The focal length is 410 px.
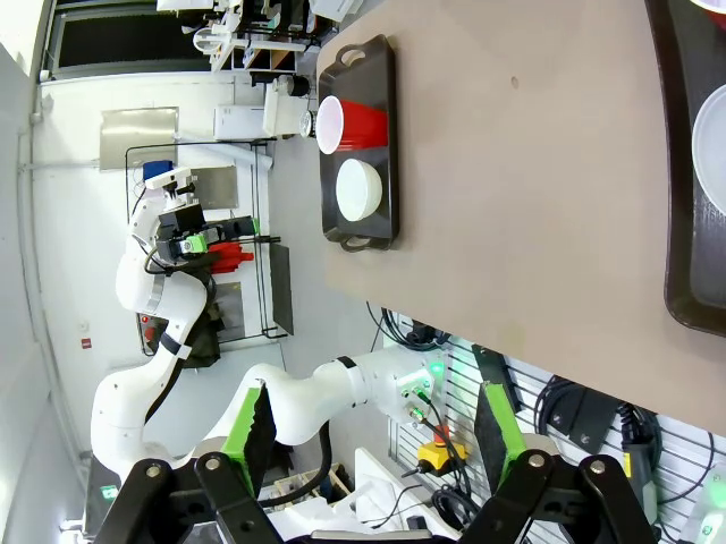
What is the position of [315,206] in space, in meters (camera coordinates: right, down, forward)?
(-0.389, -0.549, 2.991)

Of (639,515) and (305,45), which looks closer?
(639,515)

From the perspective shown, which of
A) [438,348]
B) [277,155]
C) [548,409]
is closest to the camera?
[548,409]

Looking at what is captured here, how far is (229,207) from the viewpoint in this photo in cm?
385.6

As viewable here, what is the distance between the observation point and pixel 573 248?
1.374ft

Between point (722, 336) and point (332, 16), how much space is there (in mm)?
2909

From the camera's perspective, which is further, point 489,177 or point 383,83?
point 383,83

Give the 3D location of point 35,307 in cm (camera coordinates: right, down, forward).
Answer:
(-330.4, 26.4, 313.9)

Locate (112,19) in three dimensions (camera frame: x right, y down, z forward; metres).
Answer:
(-2.672, -2.733, 3.079)

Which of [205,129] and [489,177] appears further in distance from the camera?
[205,129]

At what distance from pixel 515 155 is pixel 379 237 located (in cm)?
32.1

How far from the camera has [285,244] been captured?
12.028 ft

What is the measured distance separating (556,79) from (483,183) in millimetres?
173

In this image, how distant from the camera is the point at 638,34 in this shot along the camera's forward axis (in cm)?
29.4

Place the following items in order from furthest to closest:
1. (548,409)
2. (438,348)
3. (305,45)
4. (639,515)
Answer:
(305,45), (438,348), (548,409), (639,515)

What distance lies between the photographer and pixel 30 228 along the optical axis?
9.883ft

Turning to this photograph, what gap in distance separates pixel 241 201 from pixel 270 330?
1.315 metres

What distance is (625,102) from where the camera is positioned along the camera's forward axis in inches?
12.98

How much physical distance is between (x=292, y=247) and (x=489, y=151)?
3133 mm

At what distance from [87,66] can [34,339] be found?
2.811 metres

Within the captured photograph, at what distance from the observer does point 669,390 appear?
0.324 metres

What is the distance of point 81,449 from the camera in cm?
361.6

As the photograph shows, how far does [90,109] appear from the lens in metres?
3.172
